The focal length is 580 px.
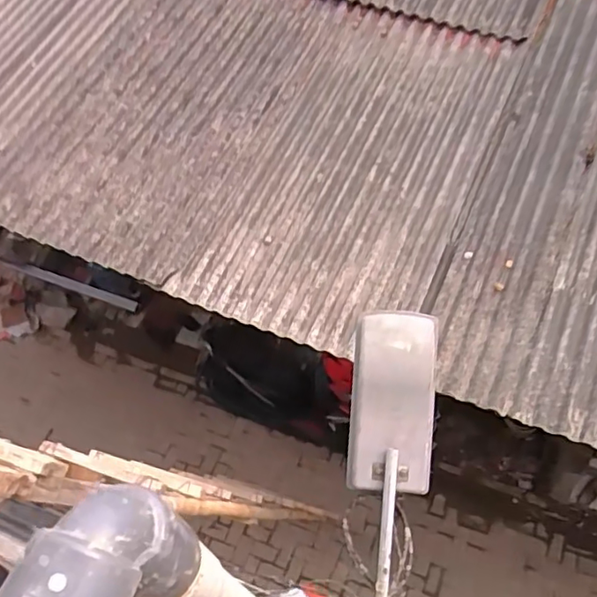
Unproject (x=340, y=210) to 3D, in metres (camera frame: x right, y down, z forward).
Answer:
(0.167, -0.336, 2.252)

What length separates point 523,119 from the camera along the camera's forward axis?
2.304 metres

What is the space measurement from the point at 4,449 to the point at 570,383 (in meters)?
1.595

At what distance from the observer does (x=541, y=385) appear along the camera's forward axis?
5.877 feet

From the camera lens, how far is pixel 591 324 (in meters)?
1.862

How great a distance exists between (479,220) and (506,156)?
0.339 m

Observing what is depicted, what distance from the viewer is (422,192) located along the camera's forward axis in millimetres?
2314

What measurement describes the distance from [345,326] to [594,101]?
55.76 inches

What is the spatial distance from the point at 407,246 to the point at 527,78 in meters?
0.925

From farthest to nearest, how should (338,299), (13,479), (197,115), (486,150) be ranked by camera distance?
(197,115)
(486,150)
(338,299)
(13,479)

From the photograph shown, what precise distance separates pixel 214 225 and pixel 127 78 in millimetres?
829

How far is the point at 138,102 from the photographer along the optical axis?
99.81 inches

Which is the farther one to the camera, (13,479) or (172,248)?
(172,248)

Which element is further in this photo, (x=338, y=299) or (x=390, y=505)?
(x=338, y=299)

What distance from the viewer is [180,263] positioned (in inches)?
86.76

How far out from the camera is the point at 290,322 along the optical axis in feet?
6.731

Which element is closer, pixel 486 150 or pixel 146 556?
pixel 146 556

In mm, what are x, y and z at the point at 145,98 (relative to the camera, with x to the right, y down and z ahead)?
(-629, -827, 2543)

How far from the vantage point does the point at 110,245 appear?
7.230ft

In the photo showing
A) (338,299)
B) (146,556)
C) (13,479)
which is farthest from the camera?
(338,299)

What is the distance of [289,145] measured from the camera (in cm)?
239.7

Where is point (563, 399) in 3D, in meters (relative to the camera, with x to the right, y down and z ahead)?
(0.844, 0.320, 1.757)

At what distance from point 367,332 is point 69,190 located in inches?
69.57
